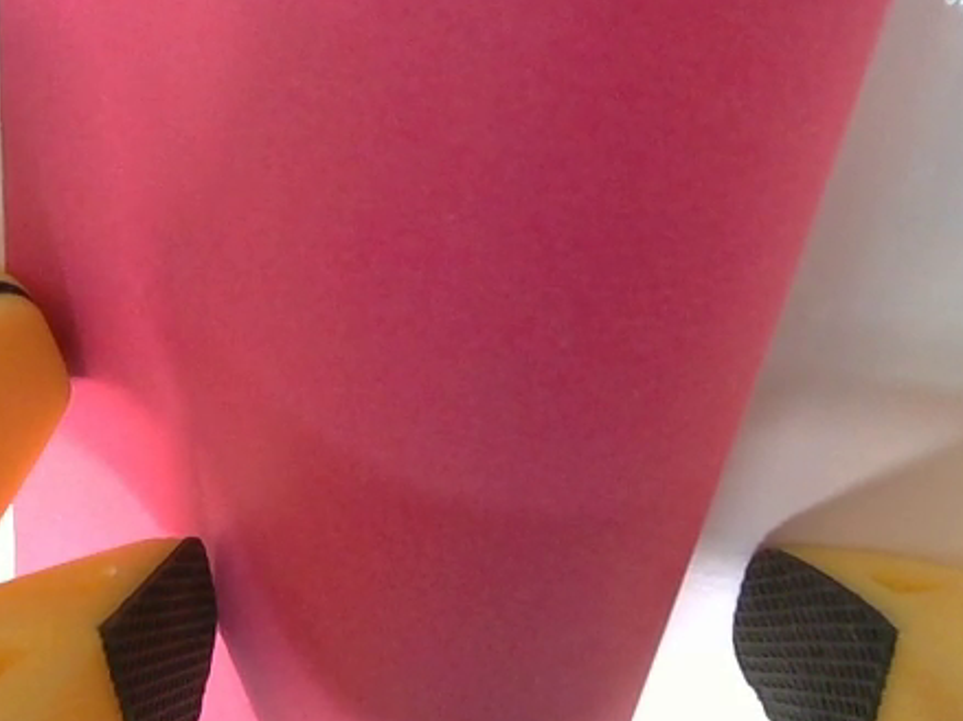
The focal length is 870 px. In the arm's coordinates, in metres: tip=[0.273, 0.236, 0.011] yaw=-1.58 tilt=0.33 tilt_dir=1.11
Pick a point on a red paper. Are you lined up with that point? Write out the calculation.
Red paper: at (437, 47)
Where the gripper would land: (492, 578)
Offset right in the image ≈ -0.002 m
Offset up in the image ≈ 0.056 m
Image right, in the arm's axes = (cos(yaw), sin(yaw)) = (cos(-1.58), sin(-1.58)) = (-0.009, -1.000)
Image up, in the arm's axes = (-sin(yaw), cos(yaw)) = (1.000, -0.009)
Move = offset right × image right + offset up × image up = -0.002 × (-0.009, -1.000) + 0.056 × (1.000, -0.009) = (0.056, 0.001) m
New position = tip + move = (0.273, 0.236) + (0.056, 0.001) = (0.329, 0.237) m
Distance to move = √(0.056² + 0.001²) = 0.056 m
Lined up (within 0.02 m)? 0.056 ≥ 0.02, so no
